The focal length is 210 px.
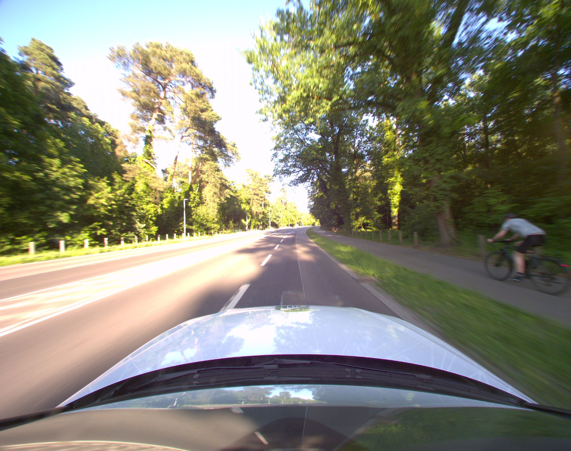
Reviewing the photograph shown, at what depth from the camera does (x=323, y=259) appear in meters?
9.59

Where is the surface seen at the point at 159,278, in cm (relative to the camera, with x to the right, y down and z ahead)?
(-389, 160, 639)

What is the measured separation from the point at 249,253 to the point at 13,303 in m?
8.15

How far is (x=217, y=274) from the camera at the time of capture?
21.9ft

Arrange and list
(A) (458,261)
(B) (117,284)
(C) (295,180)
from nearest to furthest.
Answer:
(B) (117,284)
(A) (458,261)
(C) (295,180)

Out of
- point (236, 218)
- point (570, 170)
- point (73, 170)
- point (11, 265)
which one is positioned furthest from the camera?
point (236, 218)

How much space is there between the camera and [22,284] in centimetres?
589

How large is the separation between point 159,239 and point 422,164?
25.6 meters

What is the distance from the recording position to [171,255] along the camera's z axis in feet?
37.1

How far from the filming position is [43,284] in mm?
5831

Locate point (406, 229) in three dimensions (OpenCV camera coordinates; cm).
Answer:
(934, 44, 1697)

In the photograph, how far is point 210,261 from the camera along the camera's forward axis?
922cm

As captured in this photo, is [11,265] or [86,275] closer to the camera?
[86,275]

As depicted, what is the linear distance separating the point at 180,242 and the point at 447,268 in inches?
836

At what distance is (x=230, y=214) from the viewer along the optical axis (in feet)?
221

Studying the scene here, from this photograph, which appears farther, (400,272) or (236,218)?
(236,218)

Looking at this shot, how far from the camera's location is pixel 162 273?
687 cm

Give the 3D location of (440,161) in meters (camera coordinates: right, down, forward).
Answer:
(6.77, -2.78, 9.61)

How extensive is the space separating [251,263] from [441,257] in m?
7.62

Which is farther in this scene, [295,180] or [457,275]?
[295,180]

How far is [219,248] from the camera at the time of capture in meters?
15.0

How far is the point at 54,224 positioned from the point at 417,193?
72.6 ft

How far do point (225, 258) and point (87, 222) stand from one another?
18281 mm
